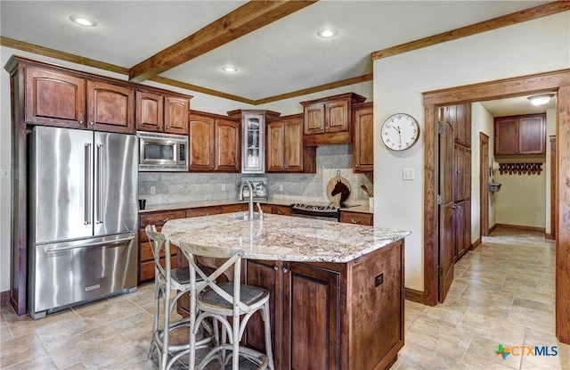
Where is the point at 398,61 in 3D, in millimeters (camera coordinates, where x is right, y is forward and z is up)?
(1239, 3385, 1351)

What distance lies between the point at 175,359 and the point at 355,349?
1.16 meters

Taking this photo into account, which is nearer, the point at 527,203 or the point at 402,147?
the point at 402,147

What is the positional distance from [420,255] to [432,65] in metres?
1.97

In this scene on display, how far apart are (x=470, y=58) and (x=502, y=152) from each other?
545cm

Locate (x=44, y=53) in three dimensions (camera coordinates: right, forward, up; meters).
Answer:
(-2.65, 3.42, 1.45)

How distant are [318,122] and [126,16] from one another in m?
2.71

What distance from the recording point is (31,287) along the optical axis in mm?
2945

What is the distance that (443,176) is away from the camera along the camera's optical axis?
131 inches

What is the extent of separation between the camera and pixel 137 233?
3.66m

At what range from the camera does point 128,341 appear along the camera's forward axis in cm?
251

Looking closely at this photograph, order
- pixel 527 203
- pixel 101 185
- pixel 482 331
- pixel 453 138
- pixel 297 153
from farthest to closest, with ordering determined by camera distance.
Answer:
pixel 527 203
pixel 297 153
pixel 453 138
pixel 101 185
pixel 482 331

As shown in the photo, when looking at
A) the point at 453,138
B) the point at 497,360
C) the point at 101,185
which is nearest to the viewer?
the point at 497,360

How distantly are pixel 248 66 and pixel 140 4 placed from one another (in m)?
1.66

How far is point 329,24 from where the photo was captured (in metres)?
2.87

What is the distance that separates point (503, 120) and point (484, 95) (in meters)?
5.43

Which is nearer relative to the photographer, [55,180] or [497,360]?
[497,360]

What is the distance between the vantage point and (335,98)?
14.1 feet

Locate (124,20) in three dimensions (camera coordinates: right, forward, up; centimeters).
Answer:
(-145, 279, 148)

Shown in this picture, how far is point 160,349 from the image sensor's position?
6.71ft

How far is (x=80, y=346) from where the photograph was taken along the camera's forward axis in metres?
2.45

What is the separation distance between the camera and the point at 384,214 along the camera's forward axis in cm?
355

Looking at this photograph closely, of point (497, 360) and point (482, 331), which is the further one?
point (482, 331)
